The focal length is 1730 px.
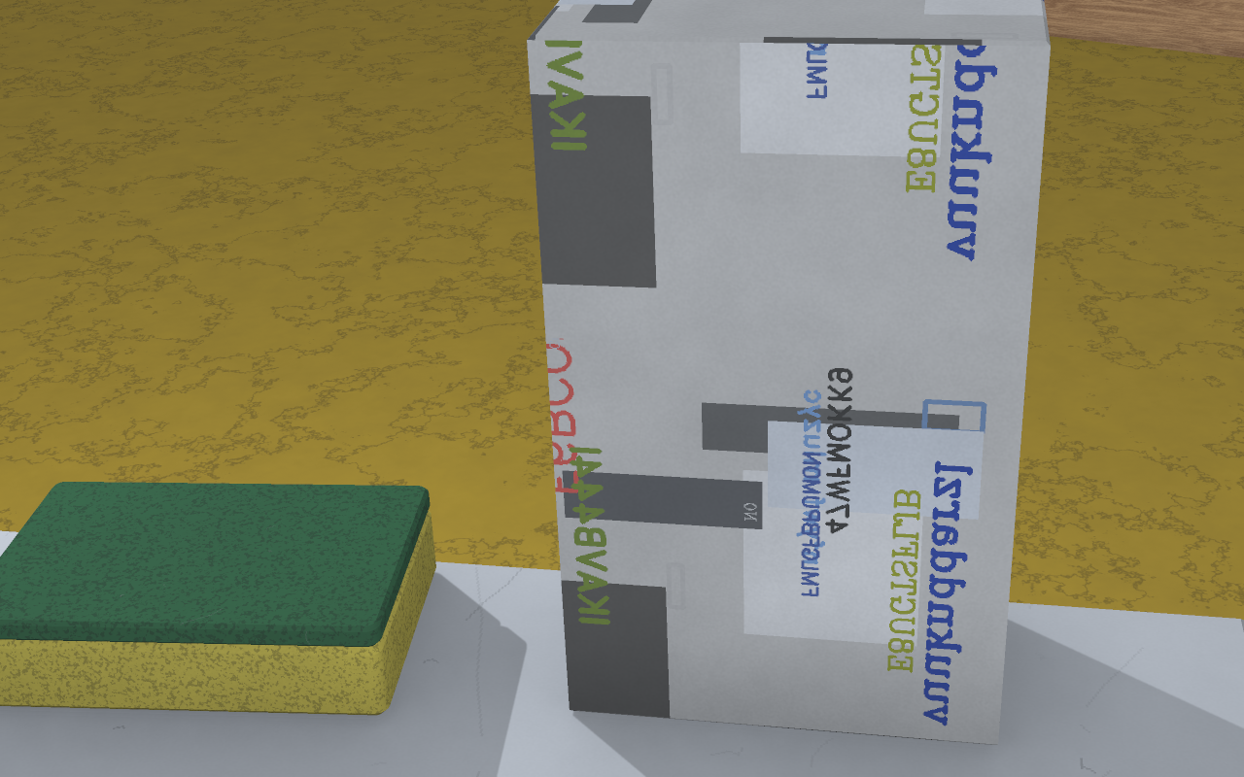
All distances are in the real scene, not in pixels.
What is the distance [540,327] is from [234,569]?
6.351 ft

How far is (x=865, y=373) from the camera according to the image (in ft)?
1.227

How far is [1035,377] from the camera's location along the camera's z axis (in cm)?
218.5

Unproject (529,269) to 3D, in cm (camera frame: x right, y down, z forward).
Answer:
(-13.7, -17.6, 256.1)

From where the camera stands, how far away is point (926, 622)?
1.312 feet

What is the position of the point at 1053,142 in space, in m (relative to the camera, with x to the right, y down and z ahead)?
(0.741, -0.423, 2.979)

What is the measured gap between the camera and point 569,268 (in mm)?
375

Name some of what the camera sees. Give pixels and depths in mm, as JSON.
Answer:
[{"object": "box", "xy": [788, 352], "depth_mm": 375}]

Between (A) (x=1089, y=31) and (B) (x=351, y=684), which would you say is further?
(A) (x=1089, y=31)

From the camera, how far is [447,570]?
19.32 inches

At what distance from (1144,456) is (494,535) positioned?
2.468ft

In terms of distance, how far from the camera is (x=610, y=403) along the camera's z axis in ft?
1.275

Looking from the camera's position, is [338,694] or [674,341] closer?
[674,341]

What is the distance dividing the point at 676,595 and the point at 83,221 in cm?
258.0

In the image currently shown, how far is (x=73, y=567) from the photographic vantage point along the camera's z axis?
448 millimetres

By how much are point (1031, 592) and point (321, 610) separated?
1.425 metres

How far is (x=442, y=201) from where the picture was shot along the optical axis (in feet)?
9.290

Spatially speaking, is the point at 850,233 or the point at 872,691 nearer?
the point at 850,233
